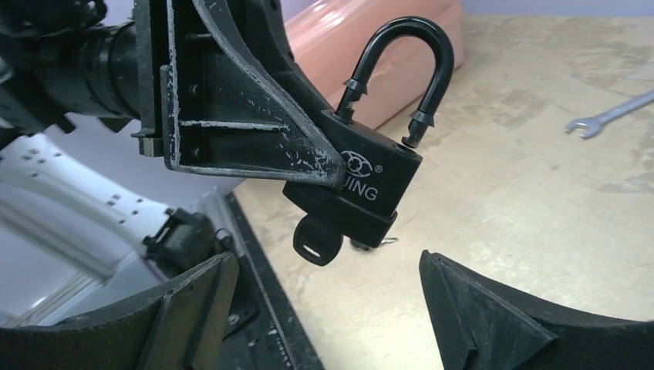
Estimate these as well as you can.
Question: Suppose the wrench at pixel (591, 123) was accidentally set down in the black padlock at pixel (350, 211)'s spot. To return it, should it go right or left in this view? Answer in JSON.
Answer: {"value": "right"}

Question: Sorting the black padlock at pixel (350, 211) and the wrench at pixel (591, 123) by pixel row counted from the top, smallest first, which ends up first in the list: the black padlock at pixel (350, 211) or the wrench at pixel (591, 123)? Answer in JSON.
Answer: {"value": "the wrench"}

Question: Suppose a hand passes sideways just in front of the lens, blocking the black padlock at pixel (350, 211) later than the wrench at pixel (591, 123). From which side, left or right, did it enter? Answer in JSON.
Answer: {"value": "right"}

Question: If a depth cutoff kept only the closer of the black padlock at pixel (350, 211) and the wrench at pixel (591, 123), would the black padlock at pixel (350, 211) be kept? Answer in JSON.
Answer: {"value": "yes"}

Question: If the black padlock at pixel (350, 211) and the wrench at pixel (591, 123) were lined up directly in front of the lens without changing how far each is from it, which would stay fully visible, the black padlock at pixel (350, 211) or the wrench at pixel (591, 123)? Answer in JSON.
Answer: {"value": "the black padlock"}

